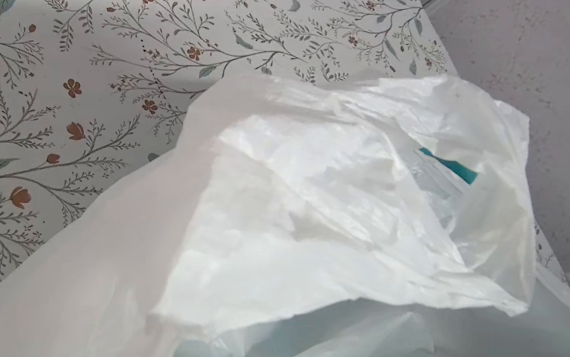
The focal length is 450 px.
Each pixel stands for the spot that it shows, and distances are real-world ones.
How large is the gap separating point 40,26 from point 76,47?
0.036m

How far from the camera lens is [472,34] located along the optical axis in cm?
84.3

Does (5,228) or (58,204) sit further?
(58,204)

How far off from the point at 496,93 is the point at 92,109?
25.65 inches

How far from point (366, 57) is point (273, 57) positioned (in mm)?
162

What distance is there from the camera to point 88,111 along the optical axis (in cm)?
35.2

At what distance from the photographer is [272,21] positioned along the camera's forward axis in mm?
567

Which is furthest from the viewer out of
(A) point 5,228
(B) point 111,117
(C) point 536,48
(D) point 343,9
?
(C) point 536,48

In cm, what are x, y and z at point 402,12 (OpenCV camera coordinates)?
(15.3, -22.5, 77.1)

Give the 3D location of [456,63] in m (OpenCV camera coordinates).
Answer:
(0.243, -0.167, 0.859)

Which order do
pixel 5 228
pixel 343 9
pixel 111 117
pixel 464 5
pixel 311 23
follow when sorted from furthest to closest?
pixel 464 5
pixel 343 9
pixel 311 23
pixel 111 117
pixel 5 228

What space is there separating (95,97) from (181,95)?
0.091 m

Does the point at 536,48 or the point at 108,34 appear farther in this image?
the point at 536,48

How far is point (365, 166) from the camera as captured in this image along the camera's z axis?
167 mm

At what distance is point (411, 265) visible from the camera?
0.564 ft

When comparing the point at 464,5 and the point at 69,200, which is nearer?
the point at 69,200

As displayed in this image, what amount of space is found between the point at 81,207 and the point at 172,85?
0.520ft

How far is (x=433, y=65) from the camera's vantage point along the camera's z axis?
76.1 centimetres

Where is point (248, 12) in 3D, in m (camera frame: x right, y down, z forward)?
(-0.045, -0.180, 0.545)

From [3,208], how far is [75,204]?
0.056m

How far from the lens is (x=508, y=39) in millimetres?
815

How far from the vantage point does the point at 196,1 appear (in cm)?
49.5

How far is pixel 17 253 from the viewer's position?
270 millimetres
